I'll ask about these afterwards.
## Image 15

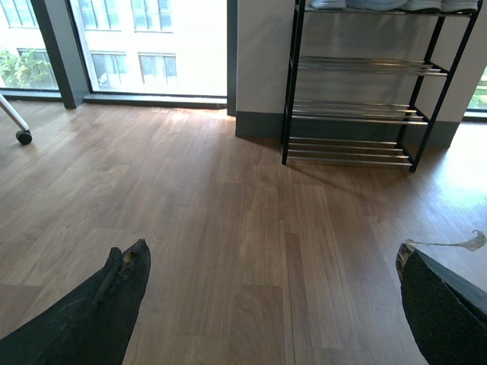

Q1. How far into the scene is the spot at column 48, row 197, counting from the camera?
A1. 95 centimetres

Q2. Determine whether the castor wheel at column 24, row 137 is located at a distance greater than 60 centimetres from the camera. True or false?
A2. true

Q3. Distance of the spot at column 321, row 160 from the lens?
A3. 118 centimetres

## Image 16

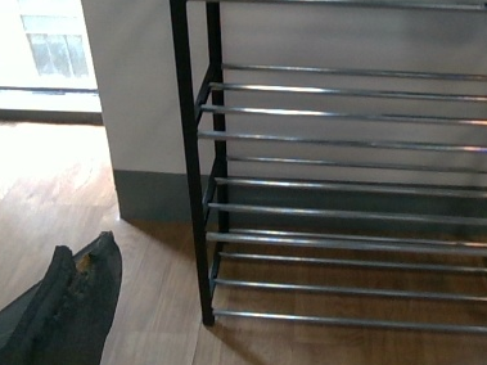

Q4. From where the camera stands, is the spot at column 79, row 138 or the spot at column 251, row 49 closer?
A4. the spot at column 251, row 49

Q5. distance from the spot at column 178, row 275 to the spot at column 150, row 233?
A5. 10 centimetres

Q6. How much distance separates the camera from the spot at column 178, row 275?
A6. 78 centimetres

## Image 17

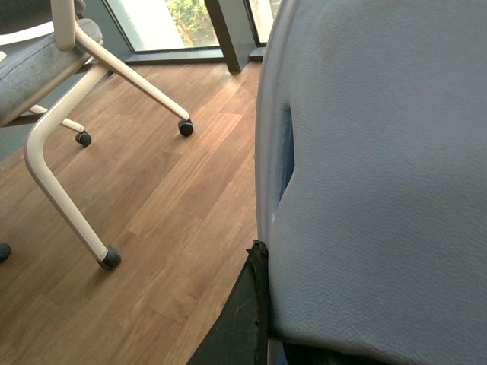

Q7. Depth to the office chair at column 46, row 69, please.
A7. 60 centimetres

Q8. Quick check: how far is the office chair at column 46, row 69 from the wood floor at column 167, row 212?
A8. 44 centimetres

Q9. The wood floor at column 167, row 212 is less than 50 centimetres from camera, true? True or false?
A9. false

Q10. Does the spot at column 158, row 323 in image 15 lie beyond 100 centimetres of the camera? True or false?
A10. false

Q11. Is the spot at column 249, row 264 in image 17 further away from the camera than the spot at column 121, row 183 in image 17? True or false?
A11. false

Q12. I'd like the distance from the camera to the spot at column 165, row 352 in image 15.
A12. 57 centimetres

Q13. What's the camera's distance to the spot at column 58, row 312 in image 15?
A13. 7 centimetres

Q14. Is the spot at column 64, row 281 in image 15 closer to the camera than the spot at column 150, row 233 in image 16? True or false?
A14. true

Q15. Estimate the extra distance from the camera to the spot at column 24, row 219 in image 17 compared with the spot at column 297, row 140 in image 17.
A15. 98 centimetres

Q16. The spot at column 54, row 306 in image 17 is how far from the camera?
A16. 77 centimetres

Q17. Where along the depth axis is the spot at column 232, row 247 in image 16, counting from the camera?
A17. 83 centimetres

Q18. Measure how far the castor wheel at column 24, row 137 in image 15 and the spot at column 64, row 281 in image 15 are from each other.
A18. 90 centimetres

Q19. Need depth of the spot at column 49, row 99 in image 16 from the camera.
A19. 129 centimetres

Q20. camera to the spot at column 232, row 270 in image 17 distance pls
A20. 68 centimetres

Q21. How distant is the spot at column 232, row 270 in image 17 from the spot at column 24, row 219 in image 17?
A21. 84 centimetres

